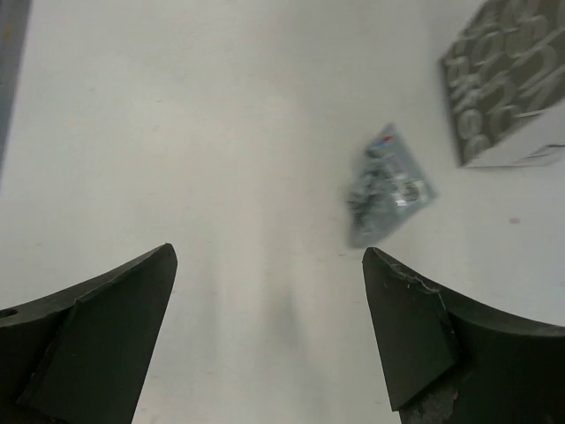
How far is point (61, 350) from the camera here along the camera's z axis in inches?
2.95

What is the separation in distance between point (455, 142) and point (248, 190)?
21.7 centimetres

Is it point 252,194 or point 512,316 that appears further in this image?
point 252,194

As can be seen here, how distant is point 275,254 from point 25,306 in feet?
0.75

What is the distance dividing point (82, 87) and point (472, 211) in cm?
39.6

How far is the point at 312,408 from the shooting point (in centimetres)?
27.6

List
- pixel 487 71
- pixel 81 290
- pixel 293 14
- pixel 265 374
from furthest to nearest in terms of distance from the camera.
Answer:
pixel 293 14 → pixel 487 71 → pixel 265 374 → pixel 81 290

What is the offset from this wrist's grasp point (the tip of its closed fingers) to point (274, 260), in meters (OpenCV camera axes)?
(-0.001, 0.021, 0.155)

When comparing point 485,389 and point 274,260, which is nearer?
point 485,389

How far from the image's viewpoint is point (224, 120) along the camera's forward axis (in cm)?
33.4

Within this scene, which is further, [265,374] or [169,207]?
[169,207]

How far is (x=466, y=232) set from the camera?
32.7cm

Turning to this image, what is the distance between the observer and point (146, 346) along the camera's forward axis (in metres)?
0.12

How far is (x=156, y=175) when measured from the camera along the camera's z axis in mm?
314

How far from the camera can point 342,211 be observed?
1.054 feet

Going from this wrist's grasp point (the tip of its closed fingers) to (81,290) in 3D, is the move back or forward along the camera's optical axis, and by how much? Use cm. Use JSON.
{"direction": "back", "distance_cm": 5.4}

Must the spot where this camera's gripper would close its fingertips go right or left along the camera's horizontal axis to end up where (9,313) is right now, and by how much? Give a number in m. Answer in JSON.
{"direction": "left", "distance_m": 0.057}

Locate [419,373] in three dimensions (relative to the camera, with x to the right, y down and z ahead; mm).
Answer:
(36, 41, 91)

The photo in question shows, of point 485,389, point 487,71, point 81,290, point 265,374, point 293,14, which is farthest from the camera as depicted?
point 293,14

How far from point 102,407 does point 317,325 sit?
8.61 inches

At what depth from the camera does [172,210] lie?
30.7 cm

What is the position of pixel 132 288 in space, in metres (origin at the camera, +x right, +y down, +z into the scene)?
(-0.048, 0.023, 0.110)

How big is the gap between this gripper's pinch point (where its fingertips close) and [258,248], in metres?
0.16

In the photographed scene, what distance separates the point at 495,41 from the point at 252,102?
220mm

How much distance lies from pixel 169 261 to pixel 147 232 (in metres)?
0.17

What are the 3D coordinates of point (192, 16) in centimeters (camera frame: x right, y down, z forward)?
(-9.6, -21.2, 36.2)

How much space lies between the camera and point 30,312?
7.7cm
